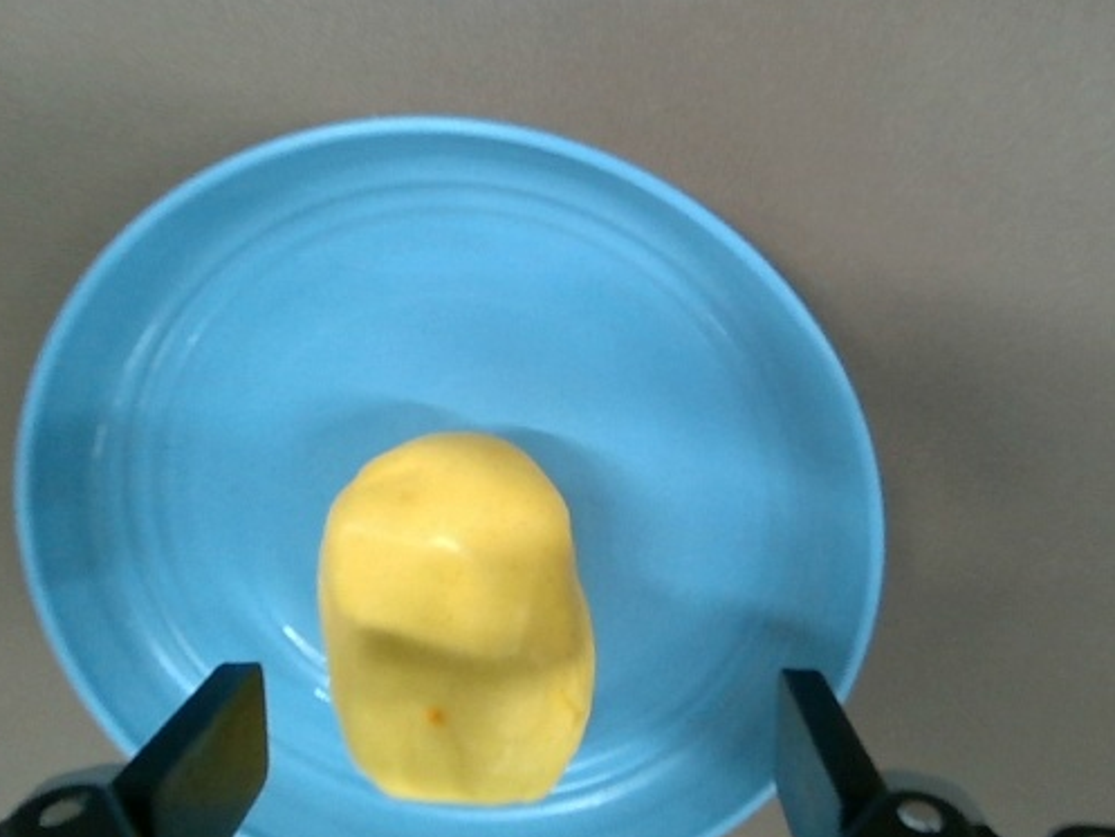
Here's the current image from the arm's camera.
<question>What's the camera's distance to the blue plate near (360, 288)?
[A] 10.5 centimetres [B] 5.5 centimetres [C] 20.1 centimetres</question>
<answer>[C]</answer>
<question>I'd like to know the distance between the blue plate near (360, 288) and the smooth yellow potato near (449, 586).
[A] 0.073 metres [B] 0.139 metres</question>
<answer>[A]</answer>
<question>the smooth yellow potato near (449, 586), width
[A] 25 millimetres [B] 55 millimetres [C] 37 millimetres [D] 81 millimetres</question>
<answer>[B]</answer>
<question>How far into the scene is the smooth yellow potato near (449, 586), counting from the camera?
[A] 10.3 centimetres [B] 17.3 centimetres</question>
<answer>[B]</answer>
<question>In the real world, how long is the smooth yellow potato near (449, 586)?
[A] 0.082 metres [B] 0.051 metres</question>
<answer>[A]</answer>
